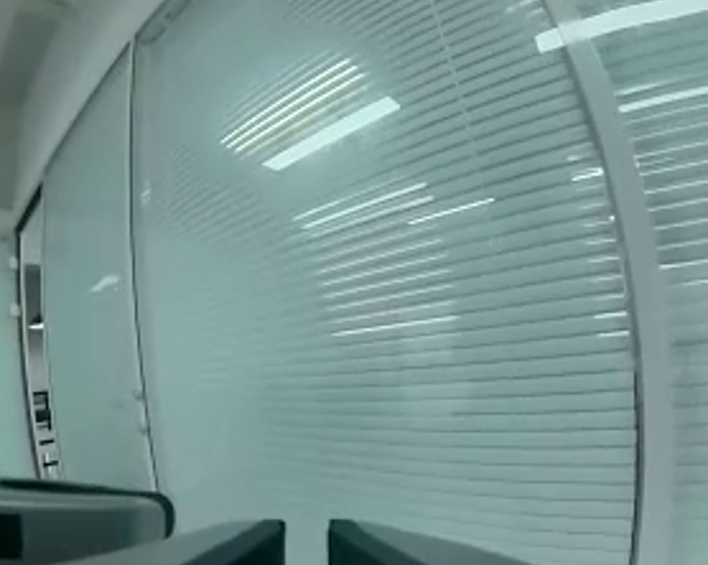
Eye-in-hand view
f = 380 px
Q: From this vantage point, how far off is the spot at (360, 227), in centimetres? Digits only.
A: 60.7
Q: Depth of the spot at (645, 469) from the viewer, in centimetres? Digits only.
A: 36.0
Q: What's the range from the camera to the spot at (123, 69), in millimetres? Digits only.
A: 1129
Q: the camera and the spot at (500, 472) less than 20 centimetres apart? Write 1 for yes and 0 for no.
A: 0
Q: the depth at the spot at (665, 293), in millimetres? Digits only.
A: 375
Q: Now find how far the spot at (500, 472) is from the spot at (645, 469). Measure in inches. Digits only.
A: 7.1
